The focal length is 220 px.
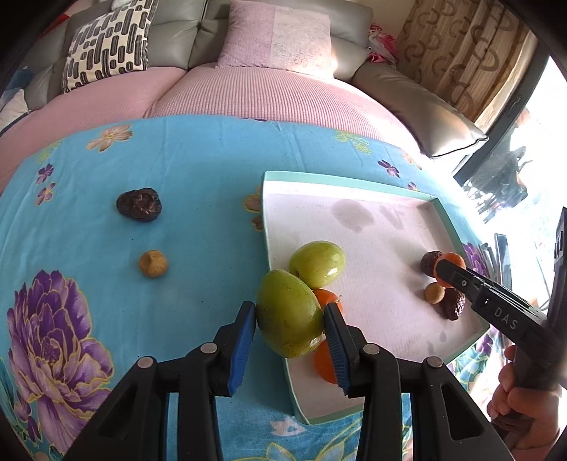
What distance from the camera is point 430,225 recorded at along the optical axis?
29.5cm

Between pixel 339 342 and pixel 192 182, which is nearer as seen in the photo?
pixel 339 342

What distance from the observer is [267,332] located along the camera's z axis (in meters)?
0.111

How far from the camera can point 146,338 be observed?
13.4 centimetres

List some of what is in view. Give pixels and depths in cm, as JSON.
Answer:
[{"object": "oval green mango", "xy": [288, 314], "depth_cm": 10.9}, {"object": "shallow teal-edged white tray", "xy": [354, 184], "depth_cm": 25.0}]

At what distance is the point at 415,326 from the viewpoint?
19.9cm

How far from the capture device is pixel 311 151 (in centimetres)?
30.6

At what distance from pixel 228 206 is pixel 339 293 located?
0.141 meters

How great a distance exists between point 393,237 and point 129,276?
0.295 metres

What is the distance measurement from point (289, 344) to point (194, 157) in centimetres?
24.7

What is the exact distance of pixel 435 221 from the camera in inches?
11.82

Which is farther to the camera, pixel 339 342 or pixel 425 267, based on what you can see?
pixel 425 267

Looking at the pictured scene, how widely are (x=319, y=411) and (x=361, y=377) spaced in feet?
0.376

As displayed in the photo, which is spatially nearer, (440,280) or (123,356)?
(123,356)

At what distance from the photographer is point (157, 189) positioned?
20.7 cm

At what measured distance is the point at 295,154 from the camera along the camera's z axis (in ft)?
0.958

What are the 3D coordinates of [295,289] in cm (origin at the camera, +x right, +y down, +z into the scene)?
(0.4, 2.1, 11.6)

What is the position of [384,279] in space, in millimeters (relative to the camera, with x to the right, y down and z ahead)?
(106, 32, 218)
